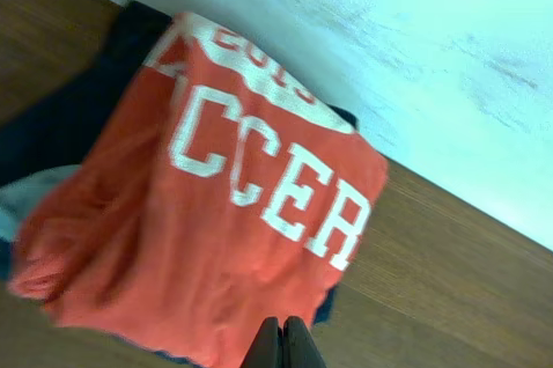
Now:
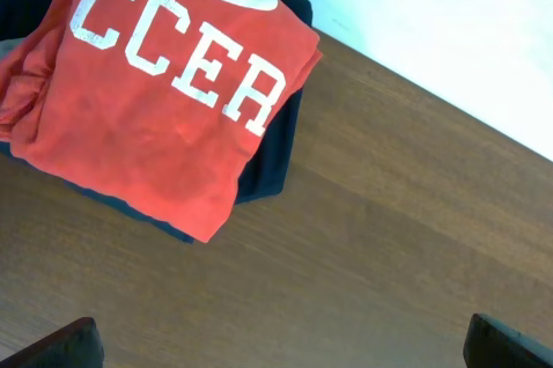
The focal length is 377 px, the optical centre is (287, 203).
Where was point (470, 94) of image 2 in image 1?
[509, 208]
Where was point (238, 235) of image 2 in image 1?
hidden
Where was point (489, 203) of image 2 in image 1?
[529, 316]
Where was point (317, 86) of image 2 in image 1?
hidden
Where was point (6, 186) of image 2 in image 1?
[19, 324]
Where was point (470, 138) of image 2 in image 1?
[506, 248]
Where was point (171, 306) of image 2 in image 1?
out of view
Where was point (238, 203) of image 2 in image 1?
hidden
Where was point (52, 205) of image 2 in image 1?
[73, 344]
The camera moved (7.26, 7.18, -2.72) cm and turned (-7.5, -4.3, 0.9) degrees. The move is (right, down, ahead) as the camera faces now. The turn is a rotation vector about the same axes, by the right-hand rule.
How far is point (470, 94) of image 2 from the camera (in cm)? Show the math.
Same point in image 1: (509, 208)
Lens distortion: small
Without the rotation = (509, 208) rotated by (7.5, 4.3, -0.9) degrees = (551, 154)
Disparity in x = 551 - 470 = 81 px
Pixels from centre = 551 - 287 = 264 px
Depth = (focal length * move right - pixels from centre * move ahead) / disparity = (377 * 7.26 - 264 * (-2.72)) / 81 = (2737.02 - (-718.08)) / 81 = 3455.1 / 81 = 42.7 cm
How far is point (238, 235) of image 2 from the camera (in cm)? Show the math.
Same point in image 1: hidden, so can't triangulate
Estimated depth ≈ 38.2 cm
